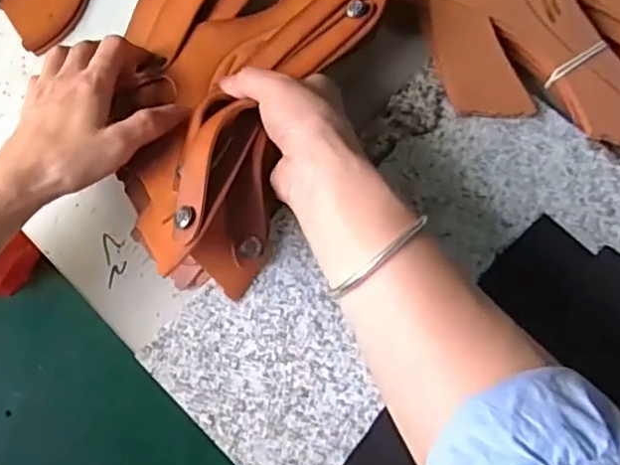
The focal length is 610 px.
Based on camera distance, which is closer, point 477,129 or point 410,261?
point 410,261

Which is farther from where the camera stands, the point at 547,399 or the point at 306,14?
the point at 306,14

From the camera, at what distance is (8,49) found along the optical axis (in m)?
0.41

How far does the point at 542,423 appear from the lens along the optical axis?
0.25 meters

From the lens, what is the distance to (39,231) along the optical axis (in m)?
0.37

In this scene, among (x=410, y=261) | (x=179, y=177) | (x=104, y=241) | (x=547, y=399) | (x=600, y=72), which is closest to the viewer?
(x=547, y=399)

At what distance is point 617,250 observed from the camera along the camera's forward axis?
16.03 inches

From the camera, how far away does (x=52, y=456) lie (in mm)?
999

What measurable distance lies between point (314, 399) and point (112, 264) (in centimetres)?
14.7

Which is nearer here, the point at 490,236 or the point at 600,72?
the point at 490,236

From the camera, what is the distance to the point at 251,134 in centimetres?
34.6

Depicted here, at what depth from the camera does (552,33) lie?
436mm

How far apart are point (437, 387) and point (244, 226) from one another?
13.7 cm

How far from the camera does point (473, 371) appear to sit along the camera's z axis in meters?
0.27

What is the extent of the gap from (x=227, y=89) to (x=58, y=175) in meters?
0.11

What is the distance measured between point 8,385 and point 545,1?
1004 millimetres

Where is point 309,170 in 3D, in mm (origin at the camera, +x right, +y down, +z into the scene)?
(-2, -33, 323)

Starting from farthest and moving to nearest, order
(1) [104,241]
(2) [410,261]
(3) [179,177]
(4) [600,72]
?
(4) [600,72]
(1) [104,241]
(3) [179,177]
(2) [410,261]

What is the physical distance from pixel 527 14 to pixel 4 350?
0.98 m

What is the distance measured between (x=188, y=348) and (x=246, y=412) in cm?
4.7

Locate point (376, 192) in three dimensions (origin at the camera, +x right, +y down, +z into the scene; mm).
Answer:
(30, -20, 310)

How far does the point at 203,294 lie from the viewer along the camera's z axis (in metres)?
0.36

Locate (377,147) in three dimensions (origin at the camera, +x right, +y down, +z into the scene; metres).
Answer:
(0.040, -0.055, 0.401)
